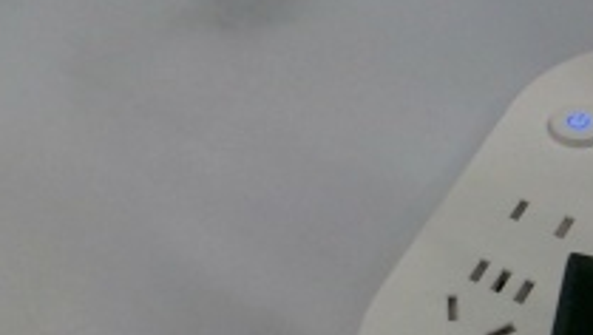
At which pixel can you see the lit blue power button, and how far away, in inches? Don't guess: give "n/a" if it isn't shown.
(x=580, y=126), 8.2 inches
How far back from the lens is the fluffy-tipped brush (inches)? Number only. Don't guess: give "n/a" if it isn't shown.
n/a
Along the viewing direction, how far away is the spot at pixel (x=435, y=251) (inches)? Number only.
7.6
